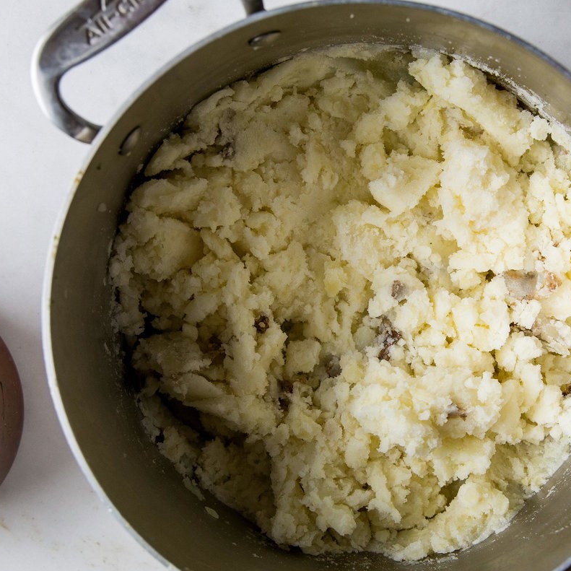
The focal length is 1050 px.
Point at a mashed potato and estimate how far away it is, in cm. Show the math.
Position in the image: (372, 299)
Edge pixels: (185, 122), (549, 472)
Size in pixels = √((549 - 185)² + (472 - 122)²) = 505 px
True size ≈ 19.8 cm
Distance = focal length × true size / size in pixels = 1050 × 19.8 / 505 = 41.2 cm
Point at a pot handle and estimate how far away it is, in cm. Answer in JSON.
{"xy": [126, 15], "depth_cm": 33.9}
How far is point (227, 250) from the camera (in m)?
0.408
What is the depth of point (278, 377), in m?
0.416
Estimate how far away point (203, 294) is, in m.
0.409
